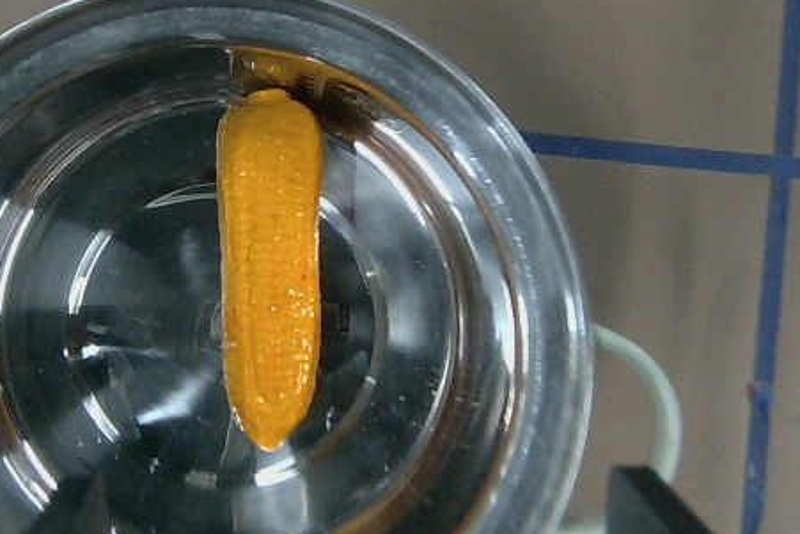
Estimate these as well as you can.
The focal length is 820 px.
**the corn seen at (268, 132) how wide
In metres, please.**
About 0.035m.

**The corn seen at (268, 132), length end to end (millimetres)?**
About 134mm.

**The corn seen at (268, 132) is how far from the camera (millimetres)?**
About 294mm.

